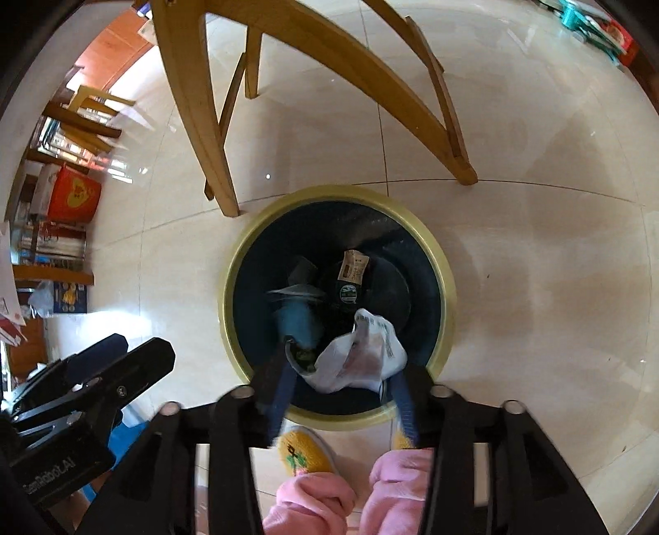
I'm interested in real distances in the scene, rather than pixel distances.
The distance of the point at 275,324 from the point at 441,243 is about thirty-three centimetres.
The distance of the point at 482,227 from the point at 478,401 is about thirty-six centimetres.
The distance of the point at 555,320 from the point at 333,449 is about fifty-six centimetres.
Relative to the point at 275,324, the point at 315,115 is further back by seventeen centimetres.
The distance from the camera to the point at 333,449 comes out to forty-eight centimetres.
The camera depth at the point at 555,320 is thirty-eight centimetres.
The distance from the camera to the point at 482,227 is forty-three centimetres.
